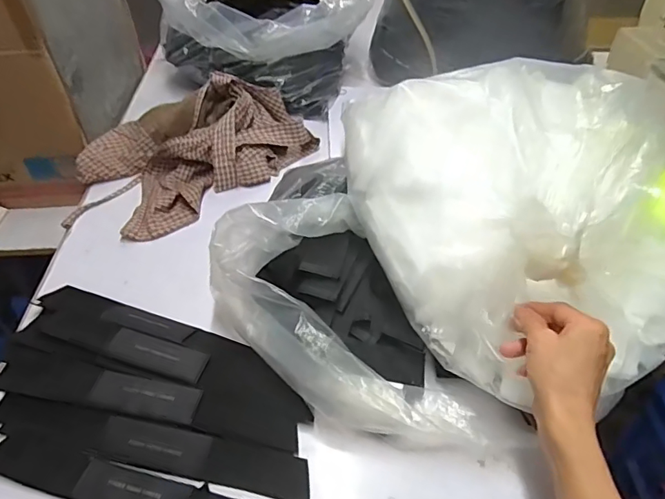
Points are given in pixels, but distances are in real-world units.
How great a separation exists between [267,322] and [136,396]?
0.480ft

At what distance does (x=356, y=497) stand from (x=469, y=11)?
0.767 metres

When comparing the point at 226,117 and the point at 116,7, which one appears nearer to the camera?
the point at 226,117

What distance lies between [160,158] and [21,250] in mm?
269

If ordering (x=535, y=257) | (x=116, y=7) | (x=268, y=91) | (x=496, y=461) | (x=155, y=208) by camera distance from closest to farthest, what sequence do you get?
(x=535, y=257), (x=496, y=461), (x=155, y=208), (x=268, y=91), (x=116, y=7)

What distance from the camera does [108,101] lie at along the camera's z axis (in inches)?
35.13

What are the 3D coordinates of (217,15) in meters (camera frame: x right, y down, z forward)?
(-0.202, -0.411, 0.866)

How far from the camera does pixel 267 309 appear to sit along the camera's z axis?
52.0 centimetres

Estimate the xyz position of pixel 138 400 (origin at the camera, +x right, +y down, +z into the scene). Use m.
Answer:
(-0.191, 0.148, 0.491)

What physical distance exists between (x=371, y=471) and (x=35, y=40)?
0.699m

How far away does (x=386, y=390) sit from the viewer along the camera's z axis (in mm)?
473

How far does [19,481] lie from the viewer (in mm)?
464

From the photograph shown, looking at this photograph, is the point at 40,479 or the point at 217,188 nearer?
the point at 40,479

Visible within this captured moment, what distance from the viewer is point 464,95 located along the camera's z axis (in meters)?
0.506

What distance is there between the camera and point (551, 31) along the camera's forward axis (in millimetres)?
868

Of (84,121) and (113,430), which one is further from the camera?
(84,121)

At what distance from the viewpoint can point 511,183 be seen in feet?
1.522

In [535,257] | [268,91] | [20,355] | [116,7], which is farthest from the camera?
[116,7]

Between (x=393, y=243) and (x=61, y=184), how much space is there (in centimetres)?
64.5

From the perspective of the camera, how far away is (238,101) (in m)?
0.783

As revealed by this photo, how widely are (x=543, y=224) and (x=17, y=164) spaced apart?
0.806 meters

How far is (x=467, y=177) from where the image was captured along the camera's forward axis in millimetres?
473

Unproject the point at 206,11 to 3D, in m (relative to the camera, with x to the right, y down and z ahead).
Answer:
(-0.222, -0.419, 0.867)
